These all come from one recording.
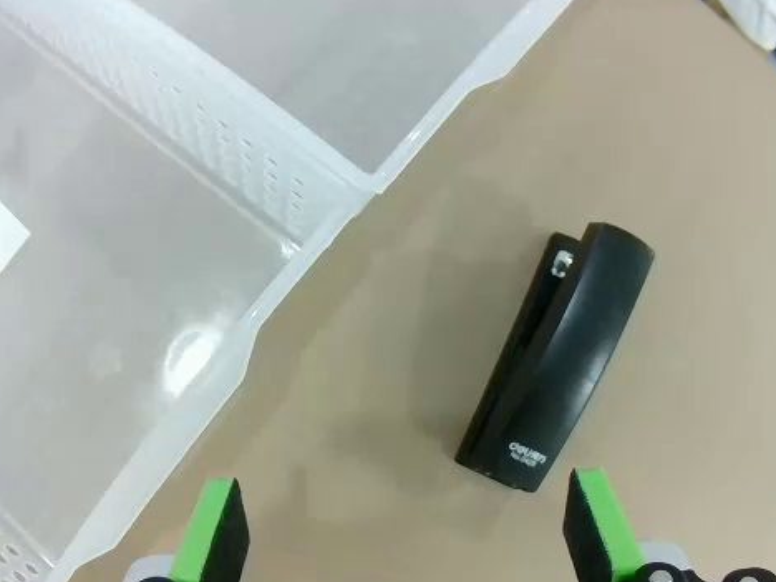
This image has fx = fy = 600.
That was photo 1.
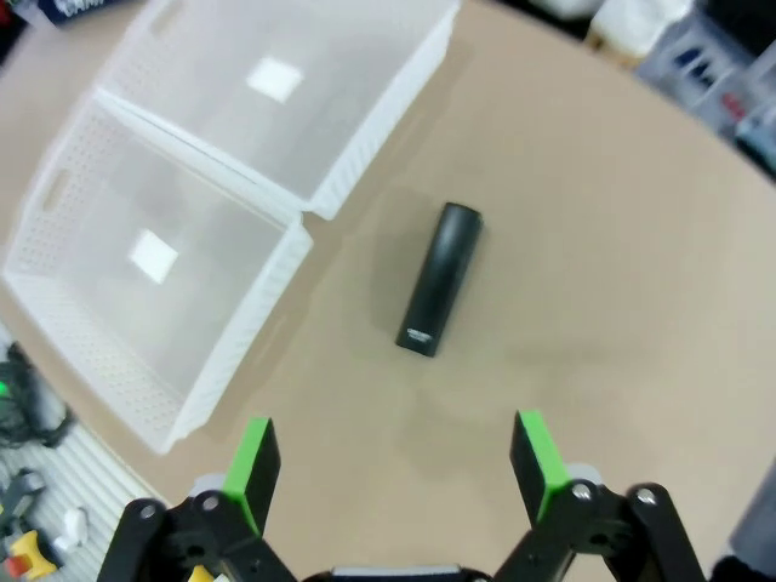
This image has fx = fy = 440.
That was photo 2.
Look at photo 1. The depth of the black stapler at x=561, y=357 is 9.0 in.
